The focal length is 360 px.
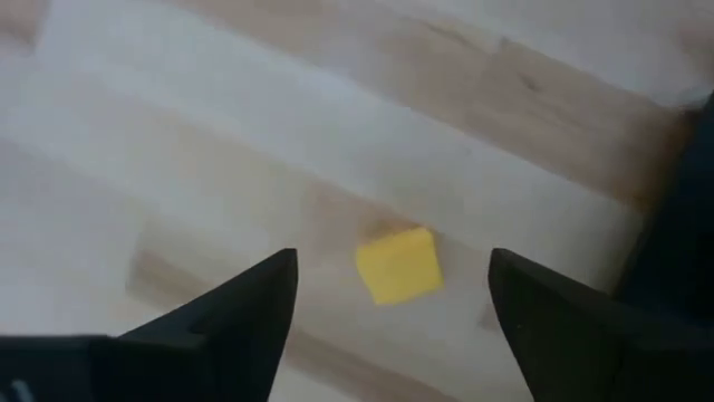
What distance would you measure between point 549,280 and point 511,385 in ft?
0.379

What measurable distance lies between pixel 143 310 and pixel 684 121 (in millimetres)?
257

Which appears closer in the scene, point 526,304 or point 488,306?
point 526,304

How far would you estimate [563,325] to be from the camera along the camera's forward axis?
7.3 cm

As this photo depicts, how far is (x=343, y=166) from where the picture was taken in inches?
6.24

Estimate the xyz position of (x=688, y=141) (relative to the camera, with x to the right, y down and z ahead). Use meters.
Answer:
(0.144, -0.028, 0.157)

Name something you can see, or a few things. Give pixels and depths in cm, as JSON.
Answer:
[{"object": "yellow block", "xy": [397, 266], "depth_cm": 15.8}]

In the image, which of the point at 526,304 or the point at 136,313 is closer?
the point at 526,304

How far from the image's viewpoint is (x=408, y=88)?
0.155 metres

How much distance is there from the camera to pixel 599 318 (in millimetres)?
64

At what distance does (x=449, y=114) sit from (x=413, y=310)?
8.9cm

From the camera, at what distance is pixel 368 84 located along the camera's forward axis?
155 millimetres

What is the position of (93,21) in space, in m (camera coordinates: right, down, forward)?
(-0.114, -0.078, 0.152)

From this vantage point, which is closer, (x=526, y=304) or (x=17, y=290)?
(x=526, y=304)

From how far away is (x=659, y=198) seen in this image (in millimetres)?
161

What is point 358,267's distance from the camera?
0.160 meters

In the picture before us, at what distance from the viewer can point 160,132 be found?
157mm

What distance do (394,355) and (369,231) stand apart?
0.060m
